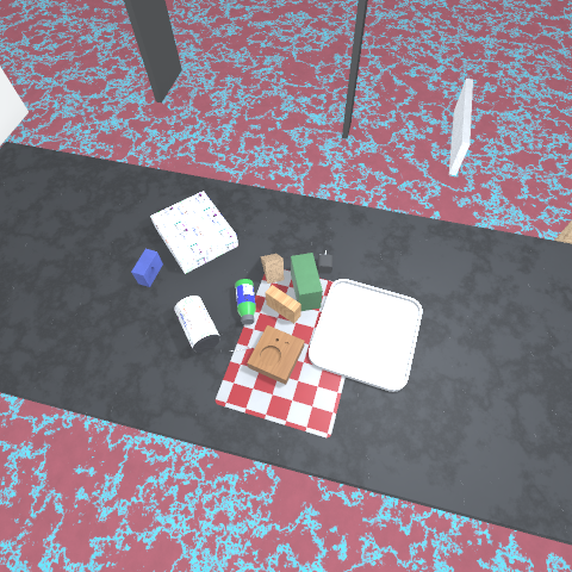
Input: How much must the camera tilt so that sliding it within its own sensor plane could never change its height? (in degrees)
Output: 30
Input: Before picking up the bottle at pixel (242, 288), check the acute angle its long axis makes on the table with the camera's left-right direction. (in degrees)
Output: 82
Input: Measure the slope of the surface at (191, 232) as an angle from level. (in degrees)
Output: 0
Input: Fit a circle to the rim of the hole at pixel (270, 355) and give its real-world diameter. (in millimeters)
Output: 47
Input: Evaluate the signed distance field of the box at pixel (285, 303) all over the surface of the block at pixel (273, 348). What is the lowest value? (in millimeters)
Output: 41
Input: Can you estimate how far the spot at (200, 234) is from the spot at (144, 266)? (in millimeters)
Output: 161
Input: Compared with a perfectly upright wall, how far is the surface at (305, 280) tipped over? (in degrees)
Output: 90
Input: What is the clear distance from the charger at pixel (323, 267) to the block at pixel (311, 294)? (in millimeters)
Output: 14
